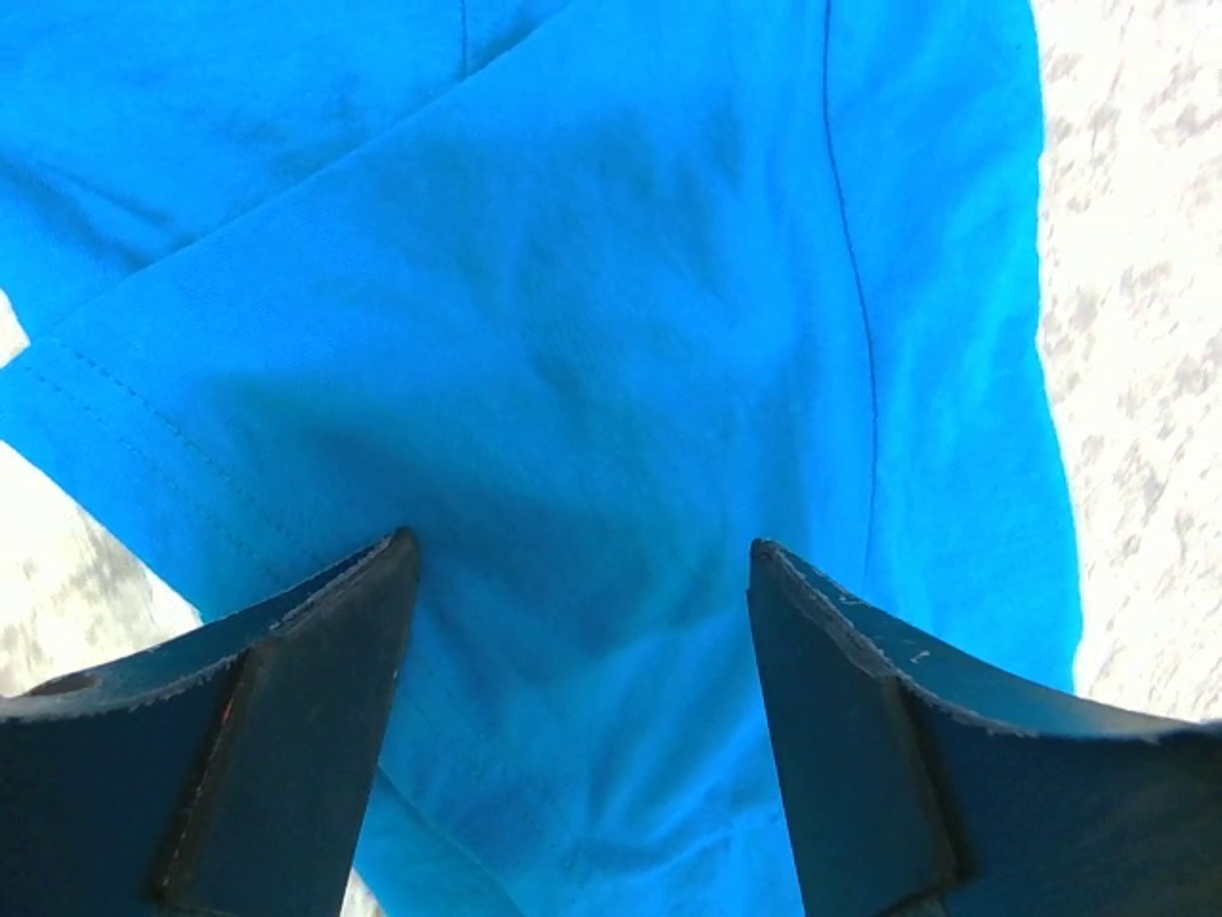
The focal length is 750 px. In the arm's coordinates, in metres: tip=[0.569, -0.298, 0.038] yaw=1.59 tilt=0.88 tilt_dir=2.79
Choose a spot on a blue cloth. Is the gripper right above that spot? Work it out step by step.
Blue cloth: pixel (596, 295)
Where the gripper would land: (558, 541)
Offset right in the picture ≈ 0.009 m
Offset up in the picture ≈ 0.053 m
Picture right, in the arm's axes = (cos(yaw), sin(yaw)) = (cos(1.59), sin(1.59)) = (-0.019, 1.000)
Picture up, in the arm's axes = (-sin(yaw), cos(yaw)) = (-1.000, -0.019)
Move = offset right × picture right + offset up × picture up = 0.009 × (-0.019, 1.000) + 0.053 × (-1.000, -0.019) = (-0.053, 0.008) m
New position = tip + move = (0.569, -0.298) + (-0.053, 0.008) = (0.516, -0.290) m
Length of the move = √((-0.053)² + 0.008²) = 0.054 m
Lined up (within 0.02 m)? 0.054 ≥ 0.02, so no
